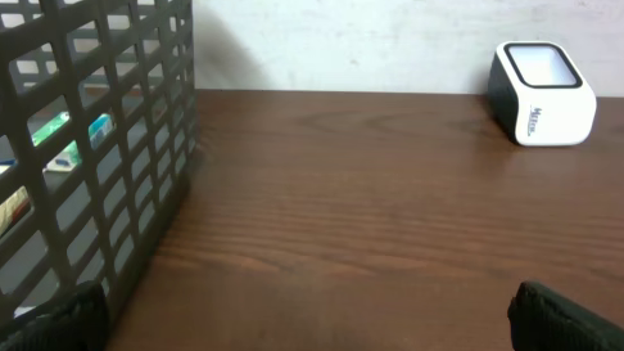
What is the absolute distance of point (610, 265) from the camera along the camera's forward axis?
329mm

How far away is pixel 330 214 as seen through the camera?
1.255ft

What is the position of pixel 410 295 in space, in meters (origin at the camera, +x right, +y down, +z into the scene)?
(0.071, 0.086, 0.307)

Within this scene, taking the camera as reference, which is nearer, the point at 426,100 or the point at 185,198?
the point at 185,198

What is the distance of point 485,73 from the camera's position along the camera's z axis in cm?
58.6

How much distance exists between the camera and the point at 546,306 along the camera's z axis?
83 mm

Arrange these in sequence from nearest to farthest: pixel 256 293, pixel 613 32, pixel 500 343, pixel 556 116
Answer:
pixel 500 343 < pixel 256 293 < pixel 556 116 < pixel 613 32

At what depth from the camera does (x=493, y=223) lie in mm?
370

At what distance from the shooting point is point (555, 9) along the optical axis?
533 millimetres

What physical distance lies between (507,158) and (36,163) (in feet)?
1.439

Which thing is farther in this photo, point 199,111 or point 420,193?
point 199,111

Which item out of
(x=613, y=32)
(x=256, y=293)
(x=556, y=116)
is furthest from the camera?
(x=613, y=32)

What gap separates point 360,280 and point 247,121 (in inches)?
11.34

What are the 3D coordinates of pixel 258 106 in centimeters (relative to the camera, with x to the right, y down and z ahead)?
(-7.4, -9.6, 57.1)

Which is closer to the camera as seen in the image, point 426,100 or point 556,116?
point 556,116

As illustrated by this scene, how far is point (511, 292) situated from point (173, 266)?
25.5 centimetres

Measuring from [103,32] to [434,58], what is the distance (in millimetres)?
470

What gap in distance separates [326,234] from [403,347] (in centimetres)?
11.6

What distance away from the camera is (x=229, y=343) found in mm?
274

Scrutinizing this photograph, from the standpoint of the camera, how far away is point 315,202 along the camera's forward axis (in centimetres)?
39.5

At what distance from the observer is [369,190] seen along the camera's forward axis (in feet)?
1.345

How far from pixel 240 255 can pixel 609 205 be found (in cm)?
34.1

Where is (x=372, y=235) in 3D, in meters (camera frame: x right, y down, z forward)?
(0.052, 0.051, 0.358)
